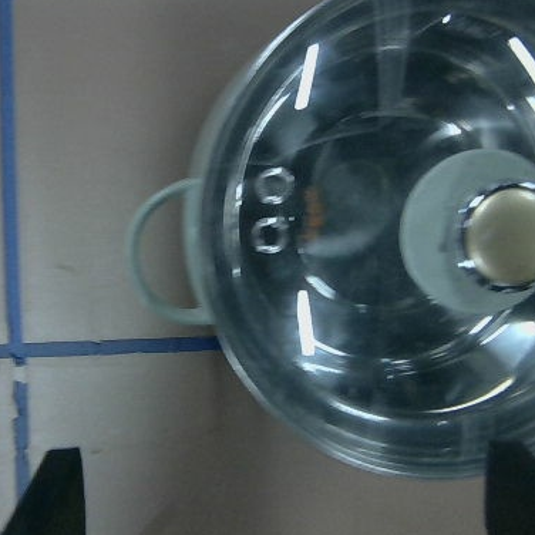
How far is it, along the gripper's heading, from the fingertips to the lid? Reply in plain English. The axial distance from the jaws to the lid is 11.2cm.
Which direction and how far sideways to align the fingertips with the lid? Reply in plain English. The side offset from the fingertips to the lid works out to 7.4cm to the right.
how far is the lid off the gripper line vertically in the hand cam
Reply in plain English. The up/down offset of the lid from the tool axis, in the tool frame, is 4.4cm up.
